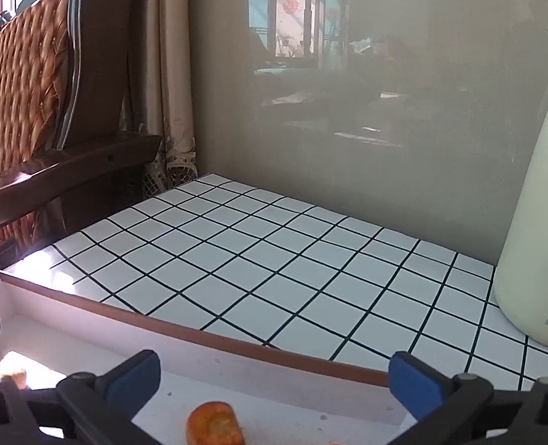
At which pixel can you see the table, and how far away, in centimeters?
x=285, y=270, 35.2 centimeters
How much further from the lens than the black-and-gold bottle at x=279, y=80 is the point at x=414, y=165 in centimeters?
I don't see a black-and-gold bottle.
